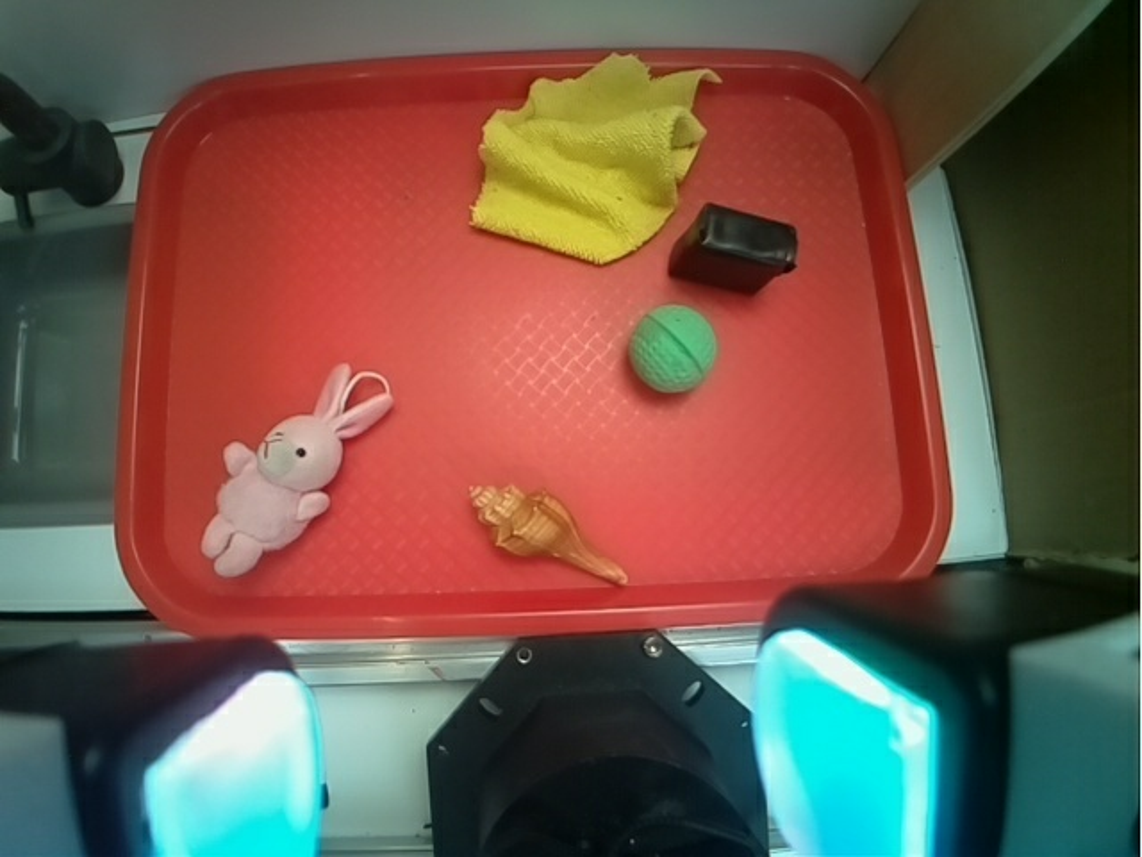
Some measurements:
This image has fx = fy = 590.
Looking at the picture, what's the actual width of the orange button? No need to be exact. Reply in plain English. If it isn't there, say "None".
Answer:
None
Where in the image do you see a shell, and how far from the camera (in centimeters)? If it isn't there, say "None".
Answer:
(x=545, y=532), 27 centimeters
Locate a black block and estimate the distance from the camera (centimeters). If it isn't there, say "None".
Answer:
(x=732, y=247), 28 centimeters
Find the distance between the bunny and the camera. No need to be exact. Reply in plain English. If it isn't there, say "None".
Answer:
I'd estimate 26 centimeters.
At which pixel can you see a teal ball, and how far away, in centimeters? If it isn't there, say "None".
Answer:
(x=673, y=349), 27 centimeters
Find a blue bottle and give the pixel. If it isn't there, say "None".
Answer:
None
